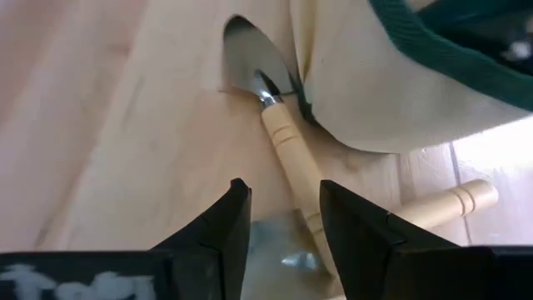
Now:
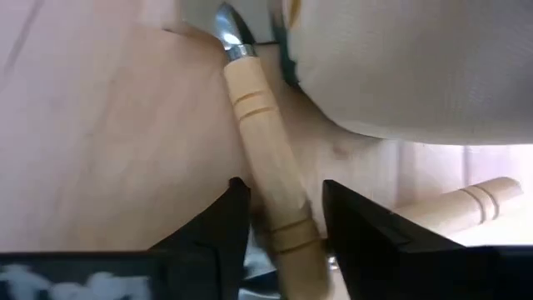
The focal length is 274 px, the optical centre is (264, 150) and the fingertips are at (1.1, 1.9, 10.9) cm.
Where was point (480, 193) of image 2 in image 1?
[461, 192]
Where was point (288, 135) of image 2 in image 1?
[312, 154]
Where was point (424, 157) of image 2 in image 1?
[418, 167]
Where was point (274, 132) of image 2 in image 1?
[301, 152]
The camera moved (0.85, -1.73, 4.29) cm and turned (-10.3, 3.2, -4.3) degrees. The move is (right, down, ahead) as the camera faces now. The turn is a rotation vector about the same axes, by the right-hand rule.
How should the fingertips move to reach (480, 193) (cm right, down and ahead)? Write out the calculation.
Match in image 1: (461, 192)
Lens distortion: small
Without the rotation = (461, 192) rotated by (10.3, -3.2, 4.3) degrees = (434, 155)
Disparity in x = 434 − 480 = -46 px
Pixels from centre = 434 − 264 = 170 px
Depth = (focal length × move right − pixels from centre × move ahead) ÷ disparity = (274 × 0.85 − 170 × 4.29) ÷ (-46) = (232.9 − 729.3) ÷ (-46) = -496.4 ÷ (-46) = 10.8 cm
Right of the camera = (x − centre x) × depth ÷ focal length = (480 − 264) × 10.8 ÷ 274 = 8.5 cm
Down from the camera = (y − centre y) × depth ÷ focal length = (193 − 150) × 10.8 ÷ 274 = 1.7 cm
Offset = (right, down, depth) − fingertips = (8.5, 1.7, 10.8) − (1.1, 1.9, 10.9) = (7.4, -0.2, -0.1) cm
Between the fingers? no
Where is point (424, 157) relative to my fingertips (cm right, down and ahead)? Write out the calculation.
Match in image 1: (418, 167)
Lens distortion: small
Without the rotation = (418, 167) rotated by (10.3, -3.2, 4.3) degrees = (399, 129)
Disparity in y = 129 − 157 = -28 px
Pixels from centre = 129 − 150 = -21 px
Depth = (focal length × move down − pixels from centre × move ahead) ÷ disparity = (274 × (-1.73) − (-21) × 4.29) ÷ (-28) = (-474.02 − (-90.09)) ÷ (-28) = -383.93 ÷ (-28) = 13.7 cm
Right of the camera = (x − centre x) × depth ÷ focal length = (424 − 264) × 13.7 ÷ 274 = 8.0 cm
Down from the camera = (y − centre y) × depth ÷ focal length = (157 − 150) × 13.7 ÷ 274 = 0.3 cm
Offset = (right, down, depth) − fingertips = (8.0, 0.3, 13.7) − (1.1, 1.9, 10.9) = (6.9, -1.6, 2.8) cm
Between the fingers? no
